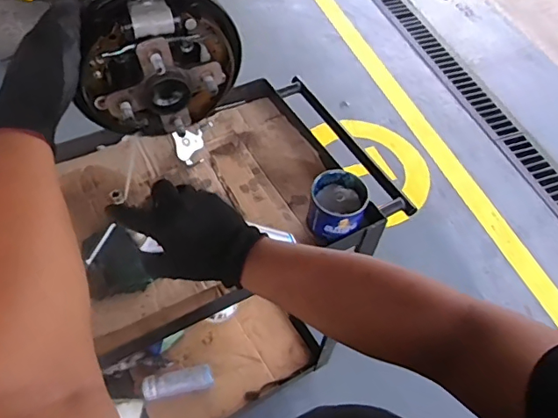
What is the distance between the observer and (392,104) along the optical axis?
2360 mm

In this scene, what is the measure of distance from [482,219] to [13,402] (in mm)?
2043

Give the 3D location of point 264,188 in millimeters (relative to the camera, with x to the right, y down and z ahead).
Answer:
(-29, -41, 994)

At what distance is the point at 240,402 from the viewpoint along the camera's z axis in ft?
4.837

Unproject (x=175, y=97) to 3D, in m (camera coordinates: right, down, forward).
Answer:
(-0.120, -0.129, 0.578)

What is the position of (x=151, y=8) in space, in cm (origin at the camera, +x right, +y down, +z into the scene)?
(-13.7, -21.5, 53.0)

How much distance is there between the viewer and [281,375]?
1522mm

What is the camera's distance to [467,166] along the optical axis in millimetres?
2155

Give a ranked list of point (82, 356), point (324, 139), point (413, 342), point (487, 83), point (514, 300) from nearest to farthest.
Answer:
point (82, 356) < point (413, 342) < point (324, 139) < point (514, 300) < point (487, 83)

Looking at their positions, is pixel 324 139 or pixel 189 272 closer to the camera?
pixel 189 272

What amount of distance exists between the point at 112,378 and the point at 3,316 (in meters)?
1.283

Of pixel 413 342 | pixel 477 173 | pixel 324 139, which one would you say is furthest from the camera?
pixel 477 173

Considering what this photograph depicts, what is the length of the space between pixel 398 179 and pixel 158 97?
5.357ft

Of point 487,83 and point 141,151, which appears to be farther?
point 487,83

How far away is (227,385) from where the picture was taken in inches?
58.96

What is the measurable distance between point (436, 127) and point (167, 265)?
6.418 ft

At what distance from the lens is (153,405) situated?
55.63 inches

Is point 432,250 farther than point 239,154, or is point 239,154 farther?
point 432,250

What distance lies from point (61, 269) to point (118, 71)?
0.324 metres

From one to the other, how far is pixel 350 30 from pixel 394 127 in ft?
2.484

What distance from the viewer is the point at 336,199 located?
0.918 metres

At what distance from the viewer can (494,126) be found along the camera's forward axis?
236.3cm

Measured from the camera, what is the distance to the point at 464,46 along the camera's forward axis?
2.654 metres
